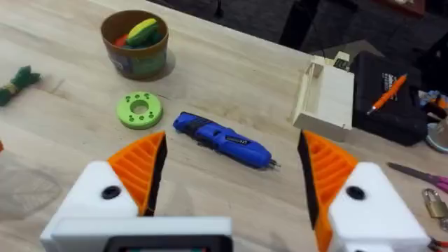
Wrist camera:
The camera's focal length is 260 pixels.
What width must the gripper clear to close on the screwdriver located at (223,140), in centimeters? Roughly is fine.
5 cm
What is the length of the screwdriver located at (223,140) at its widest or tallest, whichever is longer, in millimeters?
221 mm
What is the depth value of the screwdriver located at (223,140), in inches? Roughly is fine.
19 in
